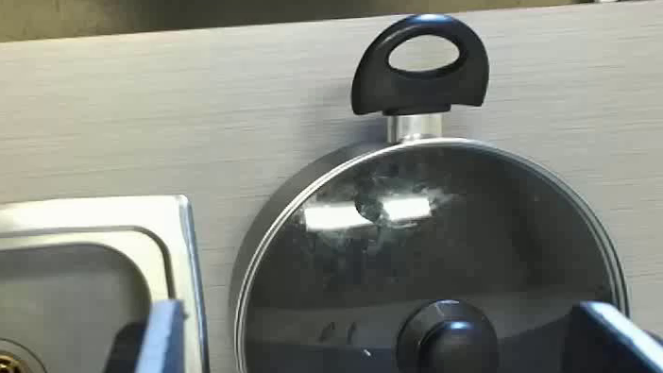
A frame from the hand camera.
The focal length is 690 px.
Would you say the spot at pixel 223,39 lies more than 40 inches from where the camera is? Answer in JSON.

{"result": false}

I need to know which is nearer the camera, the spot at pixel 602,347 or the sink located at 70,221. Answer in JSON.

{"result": "spot at pixel 602,347"}

